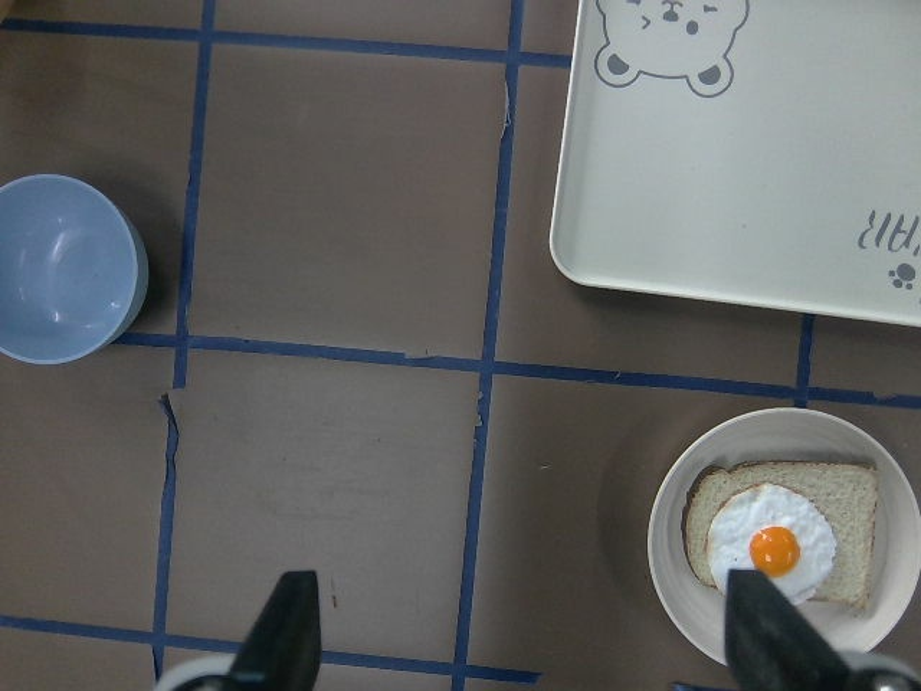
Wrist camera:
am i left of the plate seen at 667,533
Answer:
Yes
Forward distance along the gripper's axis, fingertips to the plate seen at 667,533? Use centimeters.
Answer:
Looks like 32.8 centimeters.
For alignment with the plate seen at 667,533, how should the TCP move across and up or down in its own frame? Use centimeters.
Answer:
It's 13.6 centimeters to the right and 11.8 centimeters down.
